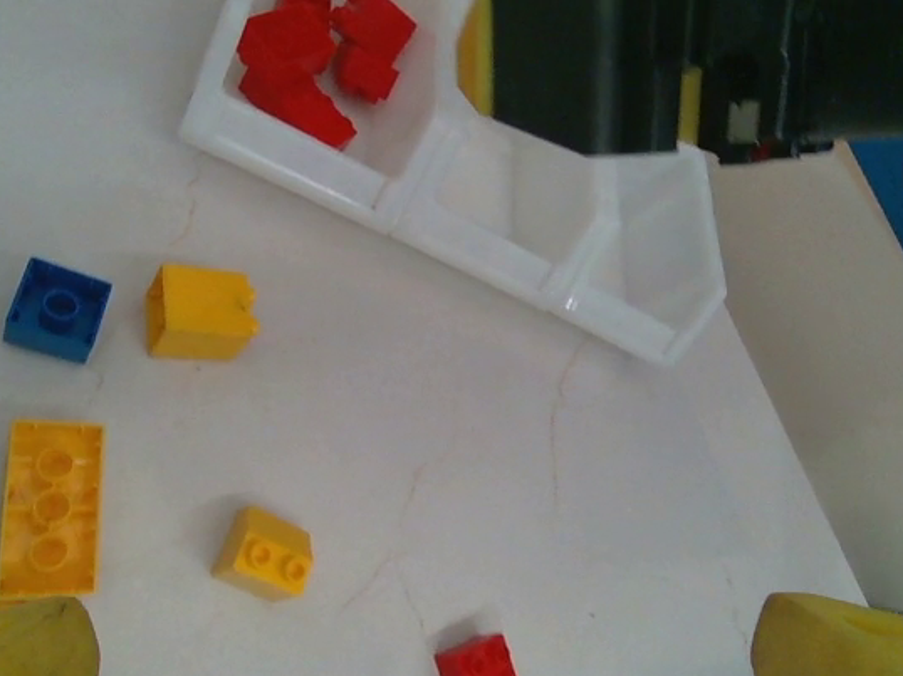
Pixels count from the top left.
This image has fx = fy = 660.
To bring the yellow lego at (267, 561) horizontally closer to the orange lego at (51, 512), is moving it leftward in the image the wrong way? Return JSON.
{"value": "no"}
Is the orange lego at (51, 512) farther from the right or left edge of the photo? Return JSON.
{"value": "right"}
